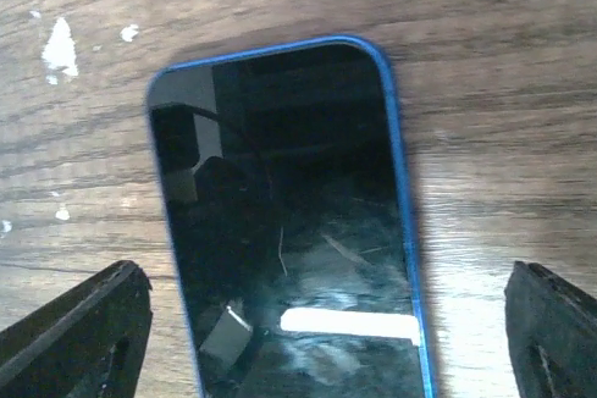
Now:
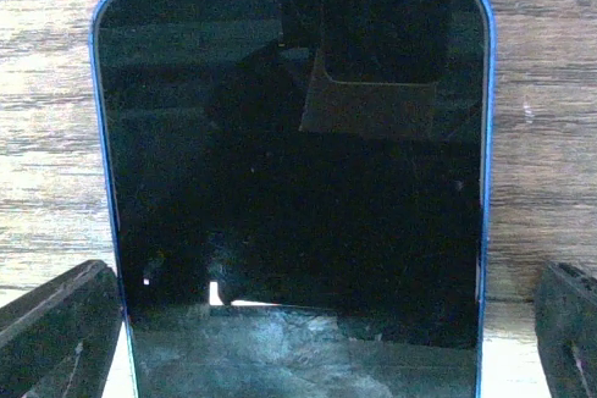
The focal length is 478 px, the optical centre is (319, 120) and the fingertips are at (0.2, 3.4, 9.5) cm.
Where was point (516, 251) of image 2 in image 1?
[454, 251]
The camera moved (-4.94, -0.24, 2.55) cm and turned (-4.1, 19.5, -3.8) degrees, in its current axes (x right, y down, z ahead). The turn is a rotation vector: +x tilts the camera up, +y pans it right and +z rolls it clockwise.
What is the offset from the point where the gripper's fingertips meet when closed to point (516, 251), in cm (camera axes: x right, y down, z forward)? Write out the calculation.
Match in image 1: (454, 251)
Lens distortion: small
With the camera's turn undone = (454, 251) rotated by (4.1, -19.5, 3.8) degrees = (280, 214)
Parallax in x = 280 − 516 = -236 px
Pixels from centre = 280 − 319 = -39 px
Depth = (focal length × move right − pixels from centre × move ahead) / parallax = (478 × (-4.94) − (-39) × 2.55) / (-236) = (-2361.32 − (-99.45)) / (-236) = -2261.87 / (-236) = 9.6 cm
Right of the camera = (x − centre x) × depth / focal length = (516 − 319) × 9.6 / 478 = 4.0 cm
Down from the camera = (y − centre y) × depth / focal length = (251 − 120) × 9.6 / 478 = 2.6 cm
Offset = (right, down, depth) − fingertips = (4.0, 2.6, 9.6) − (0.2, 3.4, 9.5) = (3.8, -0.8, 0.1) cm
Would the fingertips close on that exact spot? maybe
